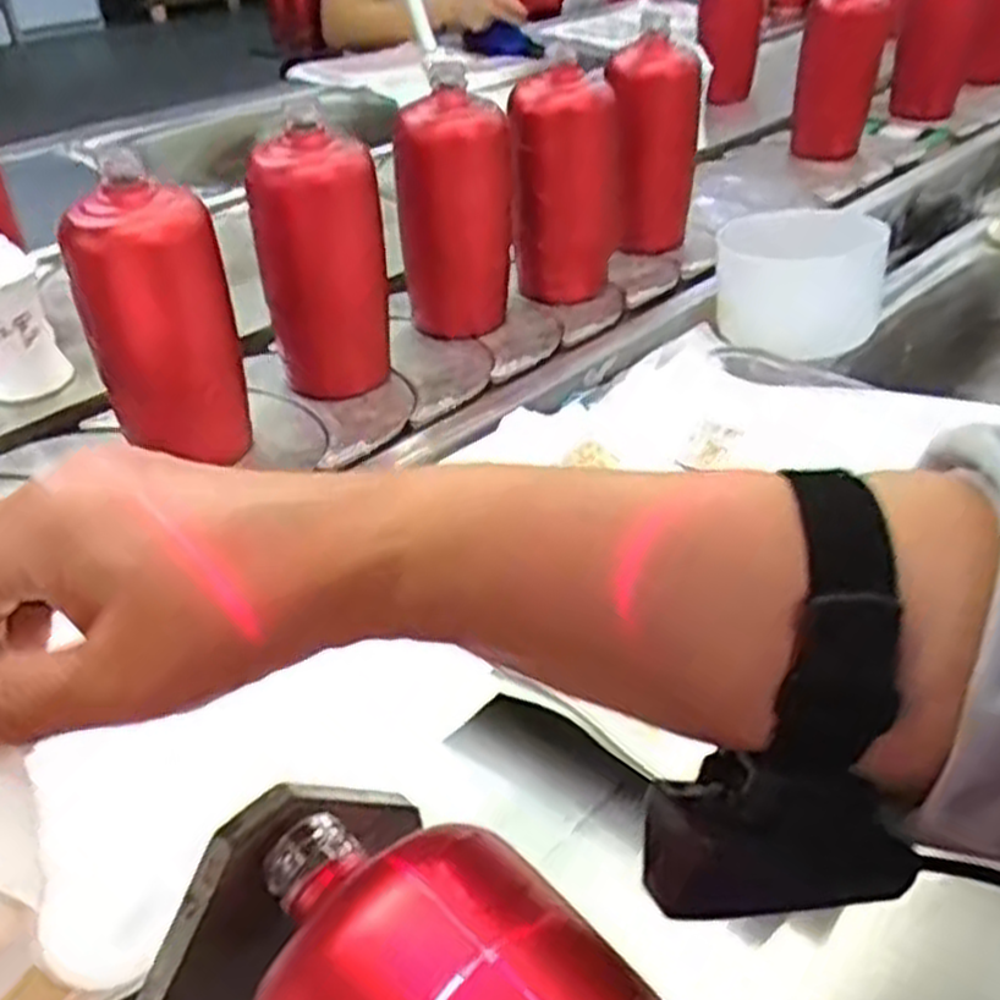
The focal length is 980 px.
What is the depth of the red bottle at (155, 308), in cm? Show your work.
Edges: (119, 149), (198, 461)
Real size ≈ 19.7 cm
Size in the image = √((198 - 119)² + (461 - 149)²) = 322 px
Distance from the camera = focal length × real size / size in the image = 980 × 19.7 / 322 = 60.0 cm
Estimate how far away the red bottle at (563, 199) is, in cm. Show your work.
Edges: (560, 63), (570, 303)
Real size ≈ 20.2 cm
Size in the image = √((570 - 560)² + (303 - 63)²) = 240 px
Distance from the camera = focal length × real size / size in the image = 980 × 20.2 / 240 = 82.5 cm
